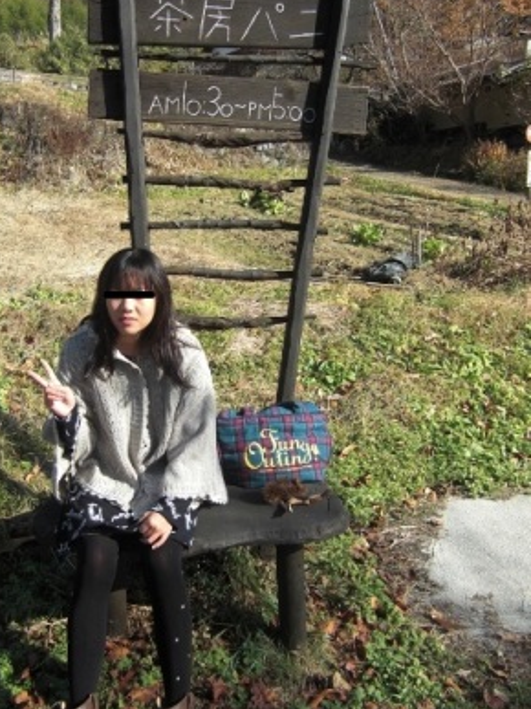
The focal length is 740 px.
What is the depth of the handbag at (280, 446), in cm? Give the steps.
Edge pixels: (217, 445), (331, 445)
Actual size ≈ 34.8 cm
Apparent size = 331 - 217 = 114 px
Depth = focal length · actual size / apparent size = 740 · 34.8 / 114 = 225.9 cm
